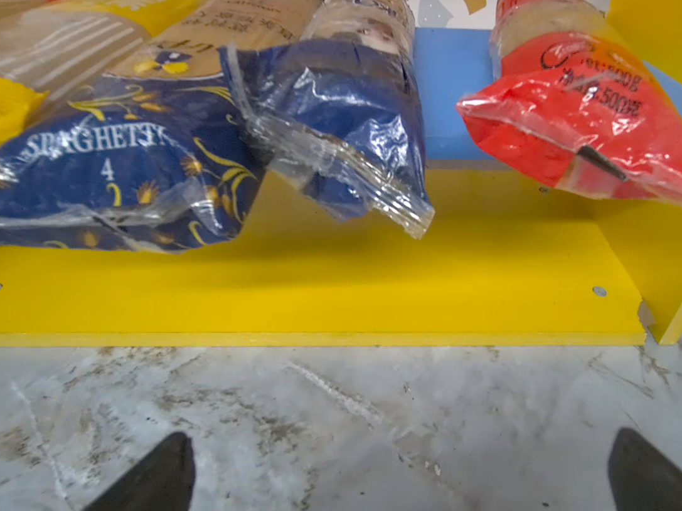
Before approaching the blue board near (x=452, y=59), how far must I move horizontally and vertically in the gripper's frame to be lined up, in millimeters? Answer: 37 right; 45 up
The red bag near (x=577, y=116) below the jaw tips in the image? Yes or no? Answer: no
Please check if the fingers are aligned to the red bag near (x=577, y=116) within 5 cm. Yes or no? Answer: no
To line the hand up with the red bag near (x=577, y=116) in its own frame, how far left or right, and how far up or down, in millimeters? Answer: 60 right; 50 up
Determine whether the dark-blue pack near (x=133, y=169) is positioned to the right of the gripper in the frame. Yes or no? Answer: no
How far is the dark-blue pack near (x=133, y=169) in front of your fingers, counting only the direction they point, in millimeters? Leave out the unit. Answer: 51
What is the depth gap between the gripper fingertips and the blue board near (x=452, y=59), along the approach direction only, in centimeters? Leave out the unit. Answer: 24.1
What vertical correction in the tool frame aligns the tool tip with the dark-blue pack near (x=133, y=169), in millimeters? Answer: 44 up
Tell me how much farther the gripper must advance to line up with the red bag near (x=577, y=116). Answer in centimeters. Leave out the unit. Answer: 7.8
